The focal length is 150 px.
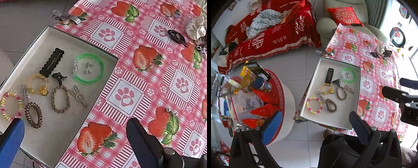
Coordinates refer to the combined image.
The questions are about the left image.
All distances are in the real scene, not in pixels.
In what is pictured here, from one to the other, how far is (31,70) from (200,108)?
18.84 inches

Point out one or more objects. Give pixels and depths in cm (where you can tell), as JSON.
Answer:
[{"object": "brown coil tie", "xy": [33, 114]}, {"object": "green bangle", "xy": [89, 68]}, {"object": "shallow white tray", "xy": [70, 130], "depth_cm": 32.4}, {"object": "black hair clip", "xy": [51, 64], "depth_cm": 35.9}, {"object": "pink strawberry-and-paw tablecloth", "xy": [153, 69], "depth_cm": 39.3}, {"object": "braided bracelet", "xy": [61, 98]}]

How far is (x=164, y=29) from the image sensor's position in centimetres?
44.0

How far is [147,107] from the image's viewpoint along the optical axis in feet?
1.190

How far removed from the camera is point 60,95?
0.343 metres

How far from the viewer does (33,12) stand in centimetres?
104.4

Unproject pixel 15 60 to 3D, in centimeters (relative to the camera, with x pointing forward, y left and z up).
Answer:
(92.1, 60.2, 16.0)

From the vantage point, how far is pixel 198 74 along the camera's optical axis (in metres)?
0.408

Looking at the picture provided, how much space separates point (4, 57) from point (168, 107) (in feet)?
2.588

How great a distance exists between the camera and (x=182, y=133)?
0.351 meters

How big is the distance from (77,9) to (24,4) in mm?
977

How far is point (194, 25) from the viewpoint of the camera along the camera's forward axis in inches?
16.86

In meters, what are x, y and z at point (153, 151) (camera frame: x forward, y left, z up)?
(0.083, -0.031, -0.040)

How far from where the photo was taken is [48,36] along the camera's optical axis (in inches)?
15.24

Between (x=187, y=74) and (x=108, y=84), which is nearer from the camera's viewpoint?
(x=108, y=84)

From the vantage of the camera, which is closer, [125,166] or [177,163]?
[177,163]

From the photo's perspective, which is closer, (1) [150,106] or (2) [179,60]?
(1) [150,106]

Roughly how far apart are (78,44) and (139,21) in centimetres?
21.0
